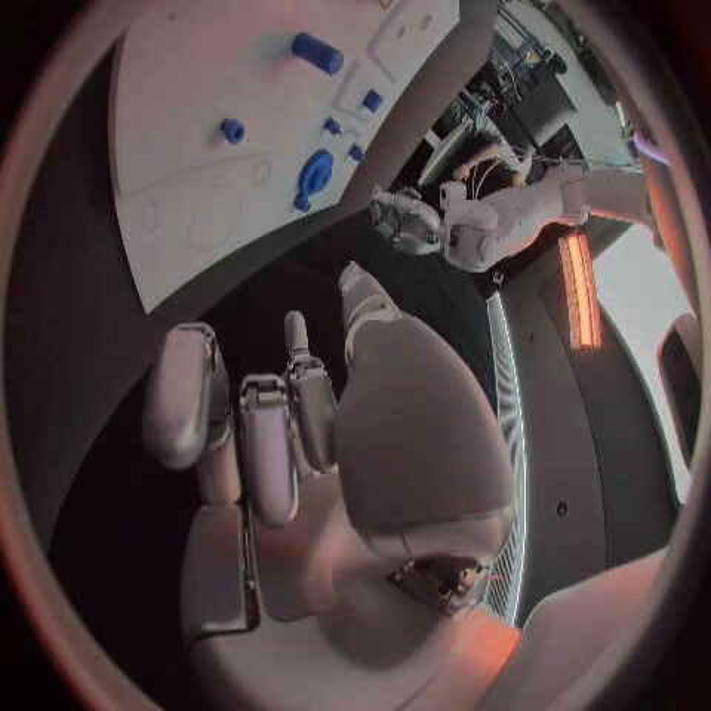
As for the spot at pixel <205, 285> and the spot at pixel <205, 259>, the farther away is the spot at pixel <205, 285>.
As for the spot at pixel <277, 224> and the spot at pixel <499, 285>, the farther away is the spot at pixel <499, 285>.
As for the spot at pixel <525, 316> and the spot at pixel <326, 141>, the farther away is the spot at pixel <525, 316>.
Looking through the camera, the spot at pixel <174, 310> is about 0.189 m away.
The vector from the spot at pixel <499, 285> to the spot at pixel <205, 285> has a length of 3.231 m.
